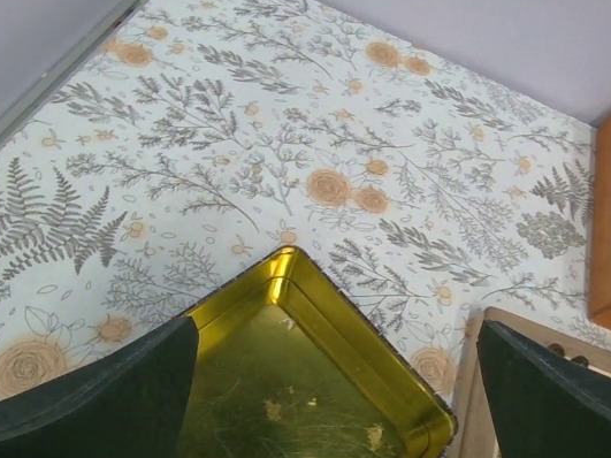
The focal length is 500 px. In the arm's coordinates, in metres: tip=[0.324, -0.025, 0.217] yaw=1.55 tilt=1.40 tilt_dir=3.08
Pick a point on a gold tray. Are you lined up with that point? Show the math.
Gold tray: pixel (319, 428)
Where the gripper would land if lowered straight down: (269, 449)
Error right in the image ≈ 0.032 m
Error up in the image ≈ 0.015 m
Image right, in the arm's axes = (cos(yaw), sin(yaw)) = (cos(1.55), sin(1.55)) = (0.021, 1.000)
Image up, in the arm's axes = (-sin(yaw), cos(yaw)) = (-1.000, 0.021)
Move = error right × image right + error up × image up = 0.032 × (0.021, 1.000) + 0.015 × (-1.000, 0.021) = (-0.014, 0.032) m
Target = tip + move = (0.324, -0.025) + (-0.014, 0.032) = (0.310, 0.007) m
Length of the move = √((-0.014)² + 0.032²) = 0.035 m
Lined up (within 0.02 m)? 0.035 ≥ 0.02, so no
